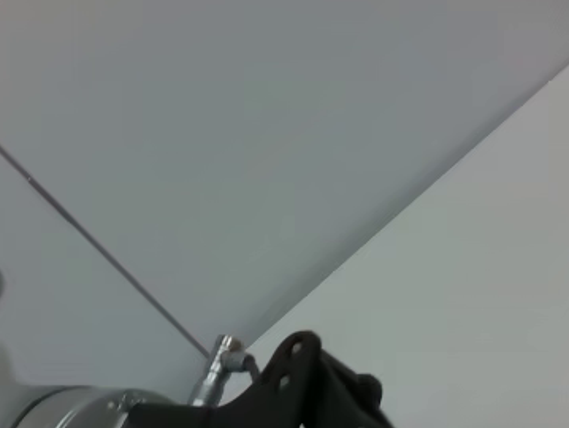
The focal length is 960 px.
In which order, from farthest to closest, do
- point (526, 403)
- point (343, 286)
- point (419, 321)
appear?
point (343, 286) → point (419, 321) → point (526, 403)

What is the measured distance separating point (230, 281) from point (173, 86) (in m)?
0.16

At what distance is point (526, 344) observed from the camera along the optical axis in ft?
1.82

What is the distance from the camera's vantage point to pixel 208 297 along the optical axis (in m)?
0.75

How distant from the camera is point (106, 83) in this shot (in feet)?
2.21

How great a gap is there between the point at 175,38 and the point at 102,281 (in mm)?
188

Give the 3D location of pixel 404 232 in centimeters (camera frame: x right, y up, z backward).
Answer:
(9.2, -1.4, -73.5)

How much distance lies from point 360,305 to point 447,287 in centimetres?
8.0

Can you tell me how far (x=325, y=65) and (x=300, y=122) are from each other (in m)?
0.05

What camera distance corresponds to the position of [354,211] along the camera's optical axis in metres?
0.77

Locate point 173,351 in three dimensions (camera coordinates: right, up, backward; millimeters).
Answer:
(-88, -109, -757)

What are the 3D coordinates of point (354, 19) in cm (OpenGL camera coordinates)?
(5.1, 14.3, -72.0)

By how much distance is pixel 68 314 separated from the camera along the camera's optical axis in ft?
2.36

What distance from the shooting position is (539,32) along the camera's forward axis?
76.8cm

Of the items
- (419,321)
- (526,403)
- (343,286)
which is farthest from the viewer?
(343,286)

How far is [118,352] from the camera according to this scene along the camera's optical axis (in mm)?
742

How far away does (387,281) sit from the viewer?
703 mm

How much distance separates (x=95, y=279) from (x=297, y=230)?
16.2cm

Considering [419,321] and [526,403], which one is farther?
[419,321]

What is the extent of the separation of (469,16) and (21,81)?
1.109ft

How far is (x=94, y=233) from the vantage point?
2.318 ft

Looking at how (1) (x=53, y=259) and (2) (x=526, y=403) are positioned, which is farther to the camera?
(1) (x=53, y=259)

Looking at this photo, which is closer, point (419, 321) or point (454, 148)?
point (419, 321)
